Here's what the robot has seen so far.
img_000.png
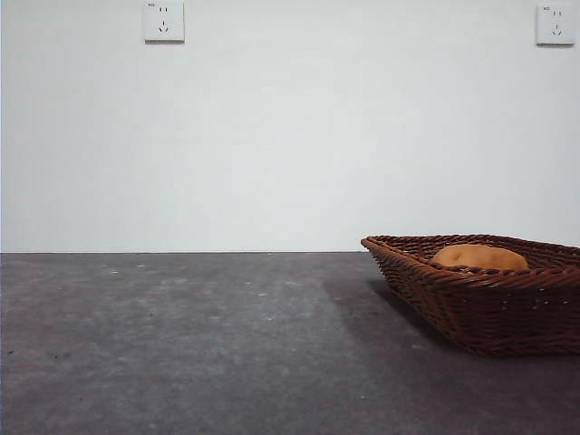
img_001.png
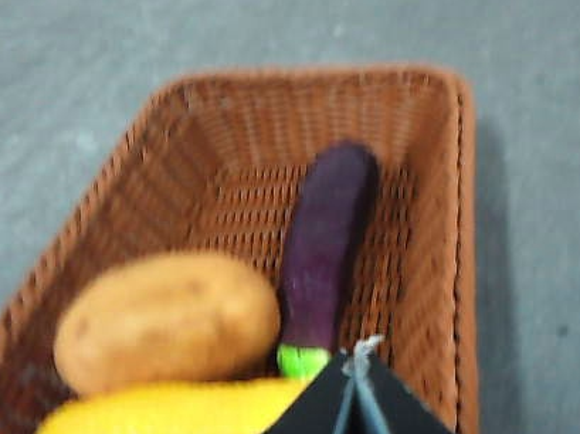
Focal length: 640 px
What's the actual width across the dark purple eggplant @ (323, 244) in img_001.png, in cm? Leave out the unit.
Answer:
3.7
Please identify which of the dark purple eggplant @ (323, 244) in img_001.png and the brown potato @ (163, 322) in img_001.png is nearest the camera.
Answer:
brown potato
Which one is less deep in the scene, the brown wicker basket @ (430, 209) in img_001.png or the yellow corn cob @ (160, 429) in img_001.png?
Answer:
yellow corn cob
